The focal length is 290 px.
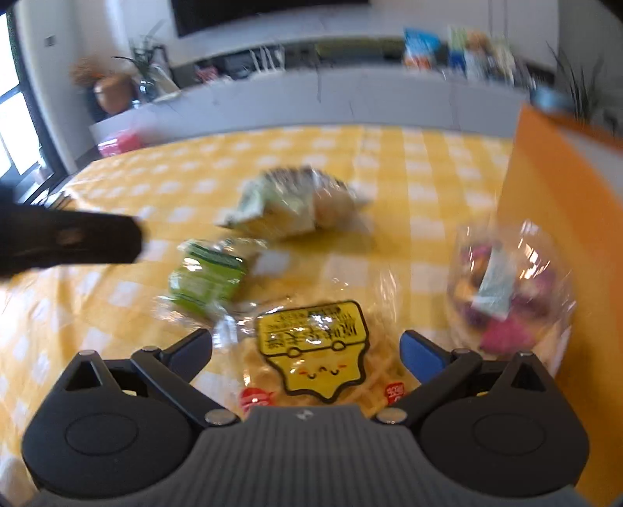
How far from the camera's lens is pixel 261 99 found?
4.575ft

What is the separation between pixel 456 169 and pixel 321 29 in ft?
4.979

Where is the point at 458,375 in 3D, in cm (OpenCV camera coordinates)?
(4.3, 3.2, 7.0)

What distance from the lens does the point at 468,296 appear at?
127 millimetres

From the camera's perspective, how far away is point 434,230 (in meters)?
0.224

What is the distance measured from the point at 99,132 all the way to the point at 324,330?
2557 mm

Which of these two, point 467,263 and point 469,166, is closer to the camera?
point 467,263

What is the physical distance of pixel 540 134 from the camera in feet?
0.439

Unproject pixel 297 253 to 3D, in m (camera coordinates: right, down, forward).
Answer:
(-0.008, -0.006, 0.223)

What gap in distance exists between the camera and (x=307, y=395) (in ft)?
0.384

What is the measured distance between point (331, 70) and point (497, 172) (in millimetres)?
1298

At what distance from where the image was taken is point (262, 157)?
35.2 cm

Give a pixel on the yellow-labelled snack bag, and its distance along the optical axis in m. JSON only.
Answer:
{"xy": [312, 351], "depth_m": 0.130}

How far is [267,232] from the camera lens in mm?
192

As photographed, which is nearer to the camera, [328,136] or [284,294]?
[284,294]

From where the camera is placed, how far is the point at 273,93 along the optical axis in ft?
4.454

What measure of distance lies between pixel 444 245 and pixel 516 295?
0.336 ft

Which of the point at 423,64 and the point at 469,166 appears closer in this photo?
the point at 469,166
